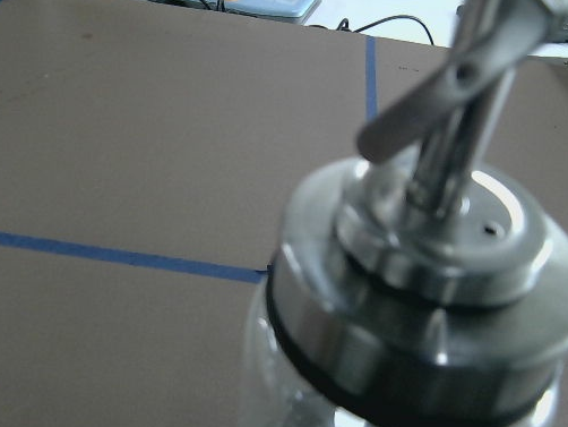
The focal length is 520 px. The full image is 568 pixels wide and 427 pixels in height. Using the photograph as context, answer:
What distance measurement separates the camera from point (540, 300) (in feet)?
0.259

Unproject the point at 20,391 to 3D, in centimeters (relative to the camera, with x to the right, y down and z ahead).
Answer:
(-11.6, 7.9, 23.2)

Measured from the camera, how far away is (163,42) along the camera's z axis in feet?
1.750

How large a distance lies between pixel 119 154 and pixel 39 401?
0.635ft

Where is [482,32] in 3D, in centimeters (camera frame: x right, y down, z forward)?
(2.5, -2.3, 6.6)

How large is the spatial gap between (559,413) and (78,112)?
0.380 metres

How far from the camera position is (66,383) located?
0.777 feet

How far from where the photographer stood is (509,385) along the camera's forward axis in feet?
0.244

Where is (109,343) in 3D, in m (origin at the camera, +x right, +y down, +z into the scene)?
(-0.085, 0.063, 0.255)

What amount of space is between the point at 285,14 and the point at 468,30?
0.827m

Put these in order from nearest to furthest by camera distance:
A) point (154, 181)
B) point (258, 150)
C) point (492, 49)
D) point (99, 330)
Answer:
point (492, 49), point (99, 330), point (154, 181), point (258, 150)

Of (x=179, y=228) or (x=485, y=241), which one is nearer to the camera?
(x=485, y=241)

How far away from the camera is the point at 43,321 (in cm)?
26.1

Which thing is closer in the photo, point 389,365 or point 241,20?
point 389,365

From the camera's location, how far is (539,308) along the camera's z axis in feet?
0.256

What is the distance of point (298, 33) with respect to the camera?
59.4 cm

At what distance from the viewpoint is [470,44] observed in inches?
2.64

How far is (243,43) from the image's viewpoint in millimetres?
554

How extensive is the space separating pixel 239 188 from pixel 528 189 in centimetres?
22.4

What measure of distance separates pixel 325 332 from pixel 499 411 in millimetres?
28

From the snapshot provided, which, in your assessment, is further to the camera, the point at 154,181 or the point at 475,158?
the point at 154,181

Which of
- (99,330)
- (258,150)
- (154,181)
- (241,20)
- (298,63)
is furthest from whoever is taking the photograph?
(241,20)
